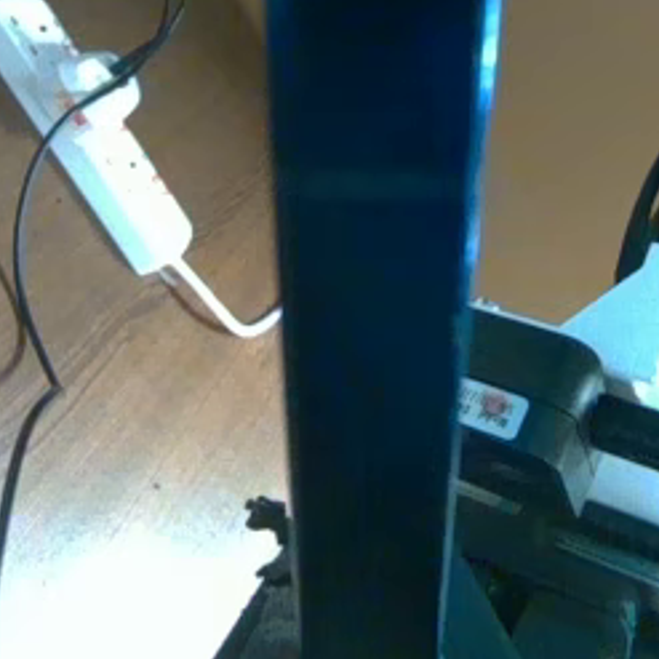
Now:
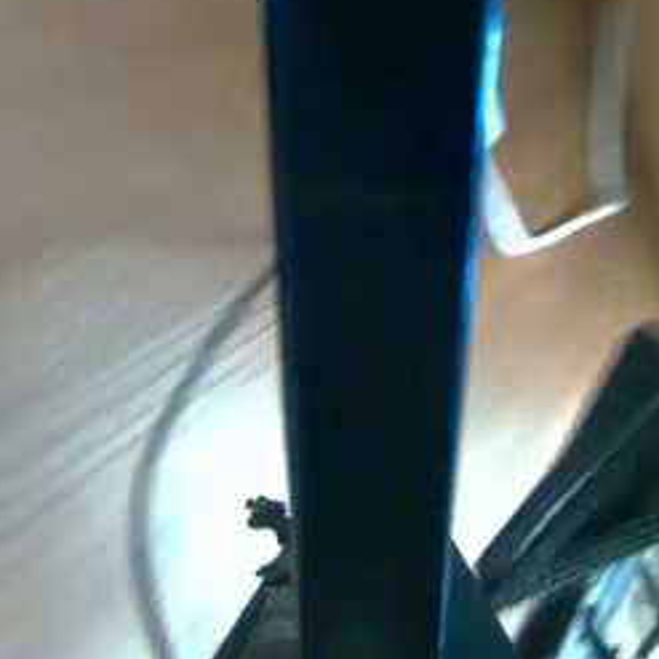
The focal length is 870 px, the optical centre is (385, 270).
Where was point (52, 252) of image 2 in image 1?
out of view
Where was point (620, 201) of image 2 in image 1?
hidden
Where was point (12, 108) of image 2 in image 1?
out of view
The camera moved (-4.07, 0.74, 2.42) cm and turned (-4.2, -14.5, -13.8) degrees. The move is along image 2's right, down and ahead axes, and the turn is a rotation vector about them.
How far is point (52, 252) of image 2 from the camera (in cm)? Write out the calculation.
In image 1: out of view, so can't triangulate
Depth by eye ≈ 37.6 cm
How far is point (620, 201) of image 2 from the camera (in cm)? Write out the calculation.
In image 1: hidden, so can't triangulate
Depth by eye ≈ 86.8 cm
